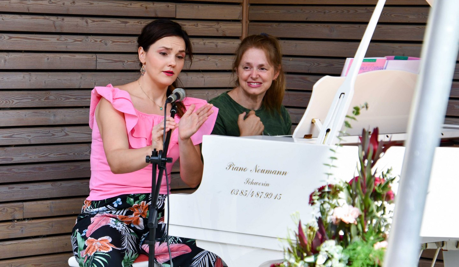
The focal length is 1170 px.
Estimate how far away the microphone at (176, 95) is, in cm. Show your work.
Edge pixels: (182, 88), (168, 103)
True span across the line of sight ≈ 6.9 cm
Span in the image = sqrt((182 - 168)^2 + (103 - 88)^2) = 21 px
Depth = focal length * true span / span in the image = 1170 * 6.9 / 21 = 384.4 cm
